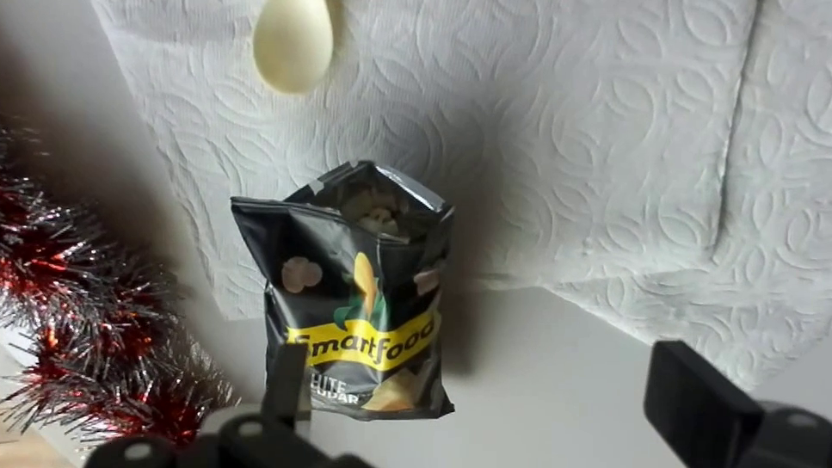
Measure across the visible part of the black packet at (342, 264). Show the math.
Physical span ≈ 12.3 cm
Endpoints: (342, 165), (342, 413)
Apparent span = 413 - 165 = 248 px
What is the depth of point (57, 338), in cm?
35.5
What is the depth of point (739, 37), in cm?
27.3
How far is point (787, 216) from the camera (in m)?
0.33
